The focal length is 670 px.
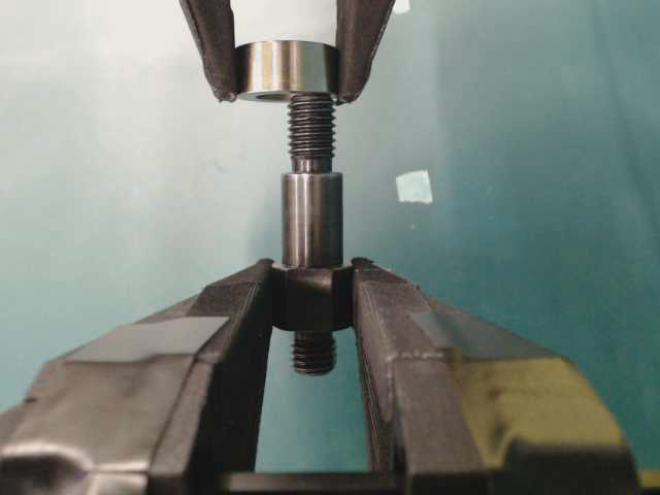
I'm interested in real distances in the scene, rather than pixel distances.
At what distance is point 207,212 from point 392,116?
0.083 meters

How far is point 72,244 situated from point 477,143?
16.4cm

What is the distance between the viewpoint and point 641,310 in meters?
0.226

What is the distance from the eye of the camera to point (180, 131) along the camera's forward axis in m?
0.281

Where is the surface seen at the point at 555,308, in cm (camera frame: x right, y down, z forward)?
(7.9, 1.8, 23.0)

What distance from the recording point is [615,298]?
229 millimetres

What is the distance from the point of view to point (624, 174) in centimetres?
24.5

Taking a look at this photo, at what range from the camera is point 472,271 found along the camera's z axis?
24.0 cm

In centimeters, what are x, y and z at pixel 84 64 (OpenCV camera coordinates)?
(-10.9, -8.7, 30.2)

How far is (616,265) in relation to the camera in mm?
233

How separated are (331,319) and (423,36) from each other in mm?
175

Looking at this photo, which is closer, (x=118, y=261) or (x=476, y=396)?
(x=476, y=396)

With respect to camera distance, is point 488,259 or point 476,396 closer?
point 476,396

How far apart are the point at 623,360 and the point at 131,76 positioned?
0.229 m

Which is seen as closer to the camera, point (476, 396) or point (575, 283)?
point (476, 396)

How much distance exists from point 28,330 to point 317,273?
0.510 feet

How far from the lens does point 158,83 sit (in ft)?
0.960

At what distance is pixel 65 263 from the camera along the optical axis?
0.264 metres

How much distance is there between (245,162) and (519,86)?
0.113 meters

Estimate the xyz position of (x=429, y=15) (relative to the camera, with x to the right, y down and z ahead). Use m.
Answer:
(0.044, -0.103, 0.285)

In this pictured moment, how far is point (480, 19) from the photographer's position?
281 millimetres
